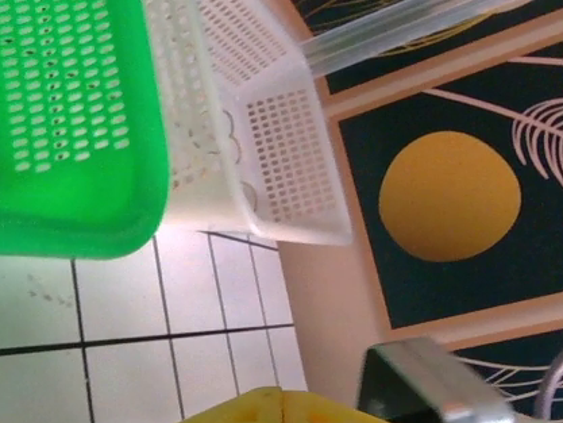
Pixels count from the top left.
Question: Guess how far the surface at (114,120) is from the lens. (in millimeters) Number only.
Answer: 291

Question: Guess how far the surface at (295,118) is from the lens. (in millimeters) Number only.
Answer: 701

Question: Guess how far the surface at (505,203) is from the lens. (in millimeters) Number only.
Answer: 695

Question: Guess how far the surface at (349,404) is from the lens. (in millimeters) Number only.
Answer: 711

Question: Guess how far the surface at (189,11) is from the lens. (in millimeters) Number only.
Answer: 382

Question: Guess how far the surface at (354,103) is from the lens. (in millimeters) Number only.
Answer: 791

